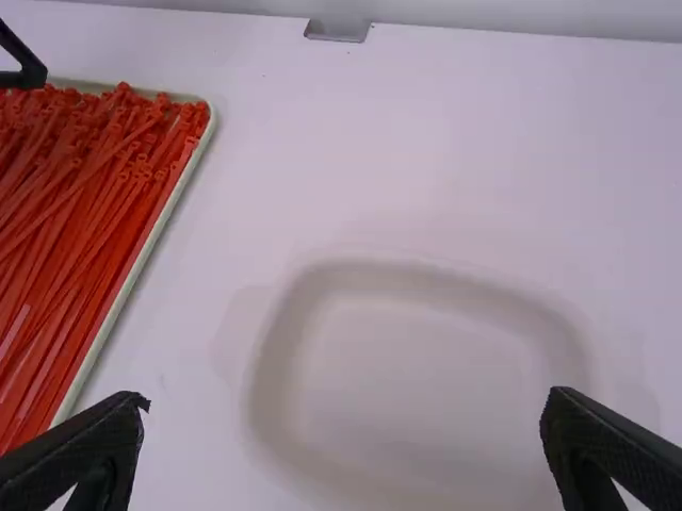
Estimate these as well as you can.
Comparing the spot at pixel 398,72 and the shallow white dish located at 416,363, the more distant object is the spot at pixel 398,72.
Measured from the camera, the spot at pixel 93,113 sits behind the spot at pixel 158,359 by 4 inches.
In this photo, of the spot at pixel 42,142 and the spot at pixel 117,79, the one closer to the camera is the spot at pixel 42,142.
